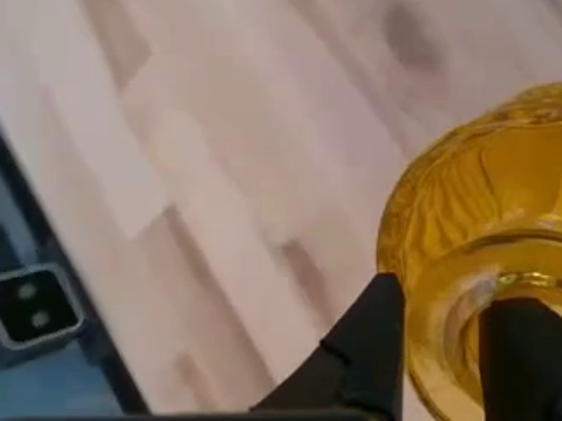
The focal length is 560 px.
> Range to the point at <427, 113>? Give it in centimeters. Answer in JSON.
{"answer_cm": 22.9}
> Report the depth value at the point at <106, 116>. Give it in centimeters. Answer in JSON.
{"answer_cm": 34.2}
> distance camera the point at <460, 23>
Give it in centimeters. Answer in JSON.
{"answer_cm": 21.6}
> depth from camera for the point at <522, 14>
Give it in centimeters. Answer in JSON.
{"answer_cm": 20.2}
